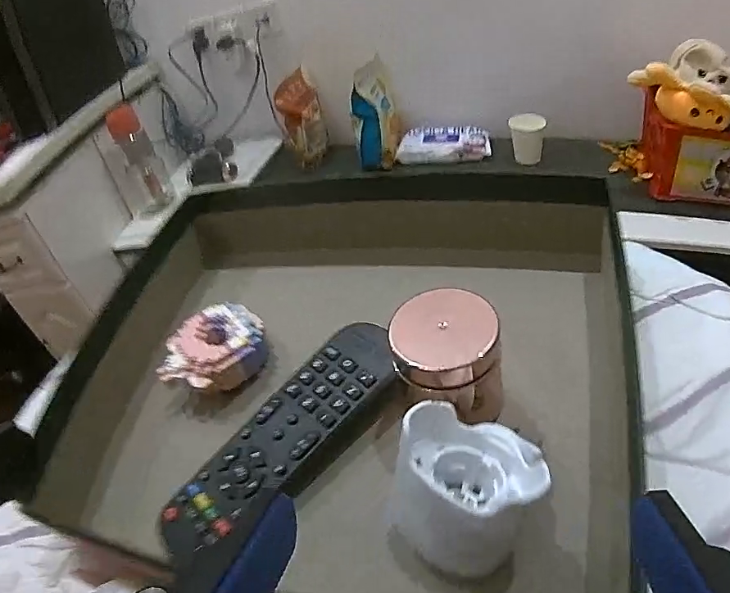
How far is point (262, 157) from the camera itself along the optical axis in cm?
115.5

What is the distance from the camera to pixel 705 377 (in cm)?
20.8

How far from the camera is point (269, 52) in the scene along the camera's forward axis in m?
1.074

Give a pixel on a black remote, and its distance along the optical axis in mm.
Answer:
(291,435), 227 mm

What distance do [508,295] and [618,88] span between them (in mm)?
894

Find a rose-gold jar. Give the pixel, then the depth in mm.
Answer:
[446,345], 195 mm

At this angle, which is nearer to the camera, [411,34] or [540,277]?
[540,277]

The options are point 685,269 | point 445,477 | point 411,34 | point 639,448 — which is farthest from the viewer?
point 411,34

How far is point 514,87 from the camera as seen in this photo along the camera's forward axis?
0.992m

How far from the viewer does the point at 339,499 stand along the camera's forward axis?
0.214 metres

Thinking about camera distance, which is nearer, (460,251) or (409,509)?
(409,509)

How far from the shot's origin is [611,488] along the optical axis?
0.592 ft

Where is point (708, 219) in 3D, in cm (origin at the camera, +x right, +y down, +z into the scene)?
(60.4, -16.0, 75.3)

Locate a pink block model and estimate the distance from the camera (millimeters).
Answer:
(217, 349), 264 millimeters

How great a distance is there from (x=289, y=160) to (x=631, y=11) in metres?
0.822

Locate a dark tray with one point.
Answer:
(389, 189)

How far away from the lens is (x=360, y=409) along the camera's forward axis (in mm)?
228

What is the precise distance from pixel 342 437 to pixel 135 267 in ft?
0.577

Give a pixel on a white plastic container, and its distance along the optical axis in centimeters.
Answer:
[467, 500], 15.4 centimeters

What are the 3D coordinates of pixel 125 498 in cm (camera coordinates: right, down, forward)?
(-13.7, 10.4, 24.1)

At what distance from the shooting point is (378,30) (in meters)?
0.986

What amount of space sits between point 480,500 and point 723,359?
0.529ft
